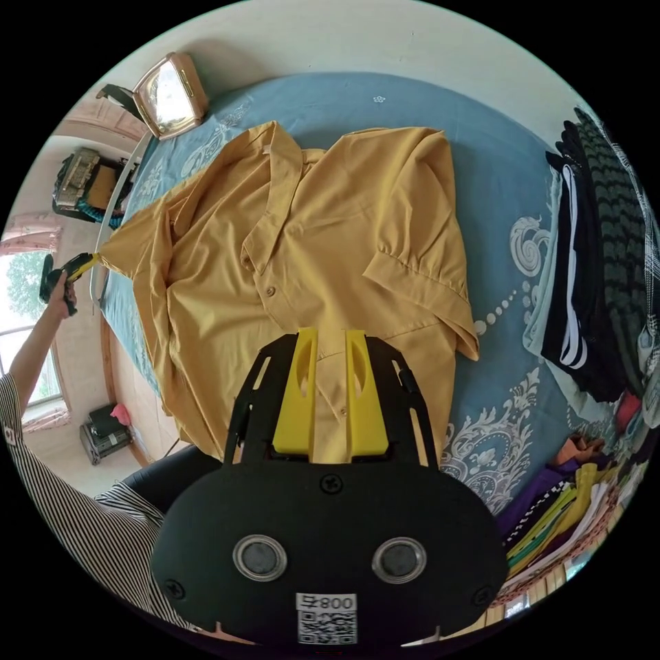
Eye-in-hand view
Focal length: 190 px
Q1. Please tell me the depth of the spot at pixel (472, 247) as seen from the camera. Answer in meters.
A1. 0.224 meters

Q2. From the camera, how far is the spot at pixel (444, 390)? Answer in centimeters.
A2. 23.4 centimeters

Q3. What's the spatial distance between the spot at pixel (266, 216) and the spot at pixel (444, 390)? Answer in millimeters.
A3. 401 millimeters

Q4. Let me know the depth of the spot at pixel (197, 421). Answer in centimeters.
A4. 38.1 centimeters

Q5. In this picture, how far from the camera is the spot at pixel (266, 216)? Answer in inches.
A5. 11.5 inches

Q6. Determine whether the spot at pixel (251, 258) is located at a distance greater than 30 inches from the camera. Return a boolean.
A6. false

